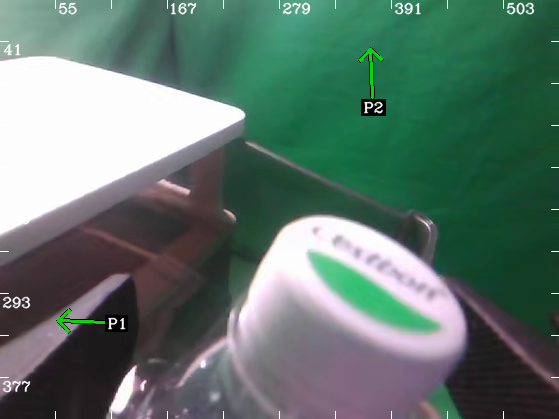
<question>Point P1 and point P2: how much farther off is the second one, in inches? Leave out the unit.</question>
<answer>14.5</answer>
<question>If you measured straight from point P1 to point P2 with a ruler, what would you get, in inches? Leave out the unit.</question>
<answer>17.1</answer>
